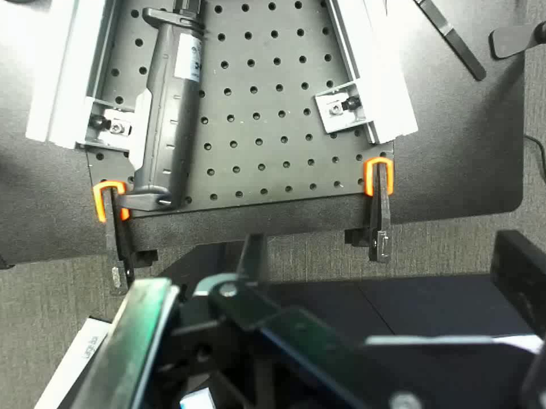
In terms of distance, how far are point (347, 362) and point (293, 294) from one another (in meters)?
1.11

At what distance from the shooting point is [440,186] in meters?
0.46

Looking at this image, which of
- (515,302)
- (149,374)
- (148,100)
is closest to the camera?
(149,374)

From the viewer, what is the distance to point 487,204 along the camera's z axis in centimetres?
46.4

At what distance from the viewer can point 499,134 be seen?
447 mm

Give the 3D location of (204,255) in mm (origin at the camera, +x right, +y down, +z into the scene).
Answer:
(-171, 130, 1070)

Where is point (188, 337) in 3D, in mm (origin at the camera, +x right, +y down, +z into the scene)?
(-22, 35, 112)

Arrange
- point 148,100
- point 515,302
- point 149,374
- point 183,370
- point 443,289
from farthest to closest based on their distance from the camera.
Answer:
1. point 443,289
2. point 148,100
3. point 515,302
4. point 183,370
5. point 149,374

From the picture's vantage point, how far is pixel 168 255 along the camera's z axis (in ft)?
4.26

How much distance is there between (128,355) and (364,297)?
1097 millimetres

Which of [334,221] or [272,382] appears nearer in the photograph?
[272,382]

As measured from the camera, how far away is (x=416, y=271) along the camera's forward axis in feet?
4.39

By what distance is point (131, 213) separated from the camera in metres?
0.44

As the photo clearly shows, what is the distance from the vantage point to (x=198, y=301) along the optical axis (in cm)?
11.9

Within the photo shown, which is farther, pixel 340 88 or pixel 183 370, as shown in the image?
pixel 340 88

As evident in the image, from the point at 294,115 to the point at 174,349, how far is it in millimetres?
346

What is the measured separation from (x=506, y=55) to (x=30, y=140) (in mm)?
495

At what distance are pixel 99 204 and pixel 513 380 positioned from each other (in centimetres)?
40.0

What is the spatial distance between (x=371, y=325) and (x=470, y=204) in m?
0.56

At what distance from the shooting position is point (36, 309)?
1305 millimetres

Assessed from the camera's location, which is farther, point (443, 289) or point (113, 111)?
point (443, 289)

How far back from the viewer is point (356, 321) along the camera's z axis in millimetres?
974

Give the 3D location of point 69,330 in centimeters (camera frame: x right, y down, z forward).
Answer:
(-61.2, 38.4, 132.2)
